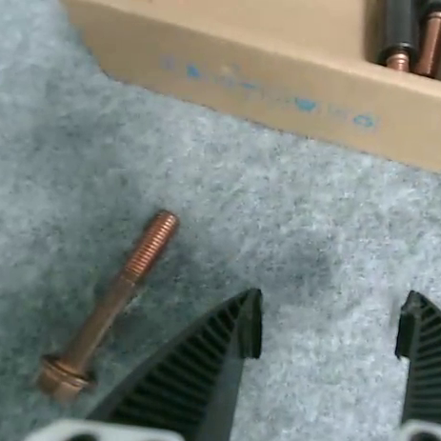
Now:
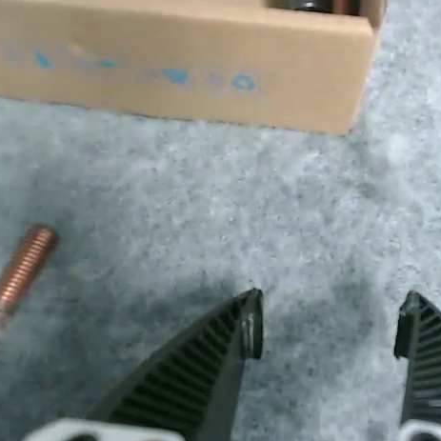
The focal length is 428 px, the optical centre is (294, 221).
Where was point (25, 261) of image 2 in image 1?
[153, 241]
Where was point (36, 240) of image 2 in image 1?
[164, 224]
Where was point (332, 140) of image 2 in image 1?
[426, 177]
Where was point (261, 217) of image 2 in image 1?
[355, 238]
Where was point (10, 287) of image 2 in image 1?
[140, 261]
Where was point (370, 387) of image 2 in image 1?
hidden
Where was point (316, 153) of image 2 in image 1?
[409, 187]
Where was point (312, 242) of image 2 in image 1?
[396, 269]
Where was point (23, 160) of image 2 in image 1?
[157, 150]
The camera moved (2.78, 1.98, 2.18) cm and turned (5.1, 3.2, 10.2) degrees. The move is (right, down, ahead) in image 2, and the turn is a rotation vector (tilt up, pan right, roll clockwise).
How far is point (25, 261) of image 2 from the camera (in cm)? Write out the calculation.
In image 1: (153, 241)
Lens distortion: small
Corrected for the turn = (153, 241) rotated by (-5.1, -3.2, -10.2) degrees = (134, 308)
Parallax in x = 134 - 25 = 109 px
Pixels from centre = 134 - 294 = -160 px
Depth = (focal length · move right - pixels from centre · move ahead) / parallax = (428 · 2.78 - (-160) · 2.18) / 109 = (1189.84 - (-348.8)) / 109 = 1538.64 / 109 = 14.1 cm
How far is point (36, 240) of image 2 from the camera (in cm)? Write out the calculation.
In image 1: (164, 224)
Lens distortion: small
Corrected for the turn = (164, 224) rotated by (-5.1, -3.2, -10.2) degrees = (143, 288)
Parallax in x = 143 - 36 = 107 px
Pixels from centre = 143 - 294 = -151 px
Depth = (focal length · move right - pixels from centre · move ahead) / parallax = (428 · 2.78 - (-151) · 2.18) / 107 = (1189.84 - (-329.18)) / 107 = 1519.02 / 107 = 14.2 cm
